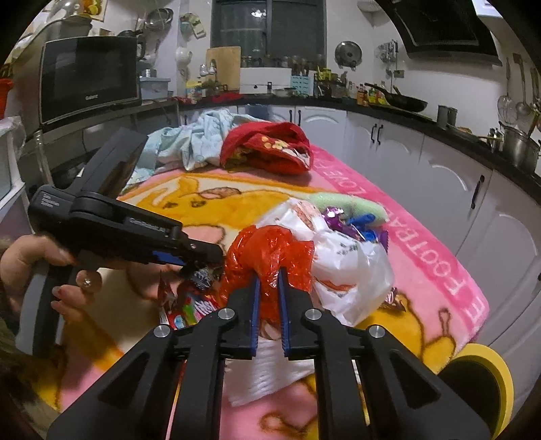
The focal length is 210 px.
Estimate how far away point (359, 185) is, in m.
0.44
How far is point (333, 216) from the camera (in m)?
0.23
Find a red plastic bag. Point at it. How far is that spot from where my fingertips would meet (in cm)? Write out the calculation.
Where the fingertips would meet: at (270, 279), depth ≈ 12.9 cm
Red plastic bag: at (265, 249), depth ≈ 12.8 cm
Ahead = object depth − fingertip depth = 12.8 − 12.9 = -0.1 cm
Right of the fingertips ≈ -0.3 cm
Down from the fingertips ≈ -1.9 cm
Distance = √(ahead² + right² + down²) = √((-0.1)² + (-0.3)² + (-1.9)²) = 1.9 cm
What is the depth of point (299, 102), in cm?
131.9
